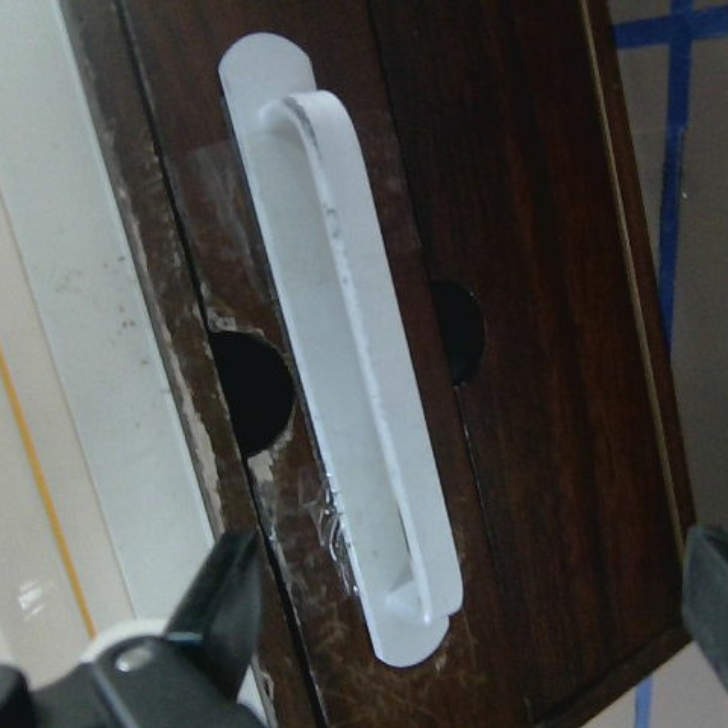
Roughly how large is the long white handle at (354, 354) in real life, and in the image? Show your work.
Physical span ~ 20.4 cm
Edges: (269, 35), (433, 649)
Apparent span = sqrt((433 - 269)**2 + (649 - 35)**2) = 636 px
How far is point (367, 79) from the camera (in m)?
0.233
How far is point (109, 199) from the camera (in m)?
0.196
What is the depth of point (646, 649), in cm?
30.2
